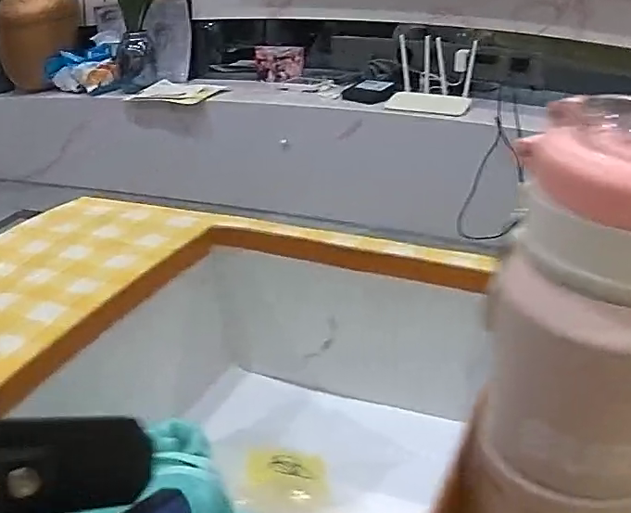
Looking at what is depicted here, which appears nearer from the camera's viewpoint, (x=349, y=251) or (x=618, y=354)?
(x=618, y=354)

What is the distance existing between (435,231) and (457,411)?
123.1 cm

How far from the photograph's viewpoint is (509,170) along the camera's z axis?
148.8 centimetres

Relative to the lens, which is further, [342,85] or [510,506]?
[342,85]

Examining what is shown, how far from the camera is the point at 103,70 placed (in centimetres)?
195.9

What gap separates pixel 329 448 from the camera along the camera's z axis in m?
0.412

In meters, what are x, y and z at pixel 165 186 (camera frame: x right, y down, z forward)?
(-0.424, -0.199, 1.925)

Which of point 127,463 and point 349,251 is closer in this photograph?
point 127,463

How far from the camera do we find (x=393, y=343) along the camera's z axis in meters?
0.421

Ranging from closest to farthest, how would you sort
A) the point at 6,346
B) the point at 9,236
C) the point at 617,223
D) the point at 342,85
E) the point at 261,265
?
the point at 617,223 → the point at 261,265 → the point at 6,346 → the point at 9,236 → the point at 342,85

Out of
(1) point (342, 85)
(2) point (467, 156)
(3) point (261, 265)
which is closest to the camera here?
(3) point (261, 265)

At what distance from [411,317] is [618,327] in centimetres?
22.9

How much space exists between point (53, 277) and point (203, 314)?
26.6 centimetres

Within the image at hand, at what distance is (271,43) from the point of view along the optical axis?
6.345ft

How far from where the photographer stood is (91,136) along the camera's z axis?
1.980m

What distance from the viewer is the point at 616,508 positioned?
20.7 centimetres

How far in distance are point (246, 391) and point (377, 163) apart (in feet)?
3.978

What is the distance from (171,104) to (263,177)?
327 mm

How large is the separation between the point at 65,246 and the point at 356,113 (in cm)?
100.7

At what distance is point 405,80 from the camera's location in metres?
1.708

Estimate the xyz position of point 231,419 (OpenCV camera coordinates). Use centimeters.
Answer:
(-5.6, 10.4, 44.0)

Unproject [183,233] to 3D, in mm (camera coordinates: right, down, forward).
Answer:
(-138, -26, 721)

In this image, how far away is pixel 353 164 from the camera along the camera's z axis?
5.412ft
